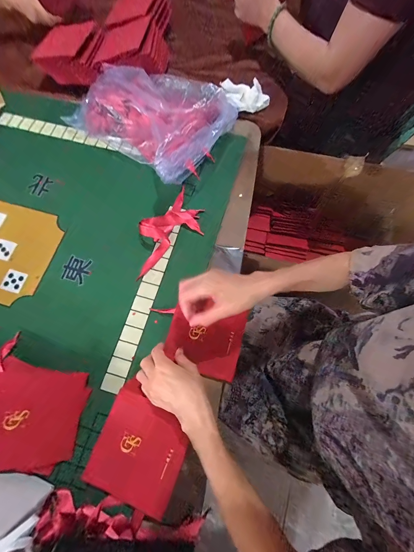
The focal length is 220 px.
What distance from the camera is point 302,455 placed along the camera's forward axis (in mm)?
390

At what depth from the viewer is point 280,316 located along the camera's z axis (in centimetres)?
55.1

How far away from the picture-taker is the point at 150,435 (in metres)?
0.35

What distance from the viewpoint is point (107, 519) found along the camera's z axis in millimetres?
332

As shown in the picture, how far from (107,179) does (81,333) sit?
1.183 ft

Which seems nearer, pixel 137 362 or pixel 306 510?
pixel 137 362

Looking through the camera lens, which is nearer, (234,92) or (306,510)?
(234,92)

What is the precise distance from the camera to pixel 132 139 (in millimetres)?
542

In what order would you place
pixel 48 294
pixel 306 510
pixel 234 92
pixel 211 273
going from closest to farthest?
pixel 211 273, pixel 48 294, pixel 234 92, pixel 306 510

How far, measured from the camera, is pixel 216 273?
0.34 m

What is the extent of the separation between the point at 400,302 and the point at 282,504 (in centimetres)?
90.5

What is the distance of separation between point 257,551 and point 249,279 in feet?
1.10

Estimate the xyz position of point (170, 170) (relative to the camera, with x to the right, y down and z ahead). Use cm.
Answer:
(-7.1, -20.6, 44.6)

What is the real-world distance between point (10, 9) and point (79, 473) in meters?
1.16

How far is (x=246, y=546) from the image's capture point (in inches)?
9.59

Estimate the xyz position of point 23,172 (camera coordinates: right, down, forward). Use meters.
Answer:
(-0.435, -0.243, 0.548)

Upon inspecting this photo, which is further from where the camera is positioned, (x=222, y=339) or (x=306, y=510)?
(x=306, y=510)

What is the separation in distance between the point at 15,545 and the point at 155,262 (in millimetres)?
434

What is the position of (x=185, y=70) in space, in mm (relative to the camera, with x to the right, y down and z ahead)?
(-58, -560, 633)

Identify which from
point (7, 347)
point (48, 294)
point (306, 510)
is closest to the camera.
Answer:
point (7, 347)

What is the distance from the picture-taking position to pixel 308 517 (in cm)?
71.5

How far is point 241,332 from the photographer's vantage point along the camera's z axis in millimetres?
417

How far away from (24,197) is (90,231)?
164 millimetres
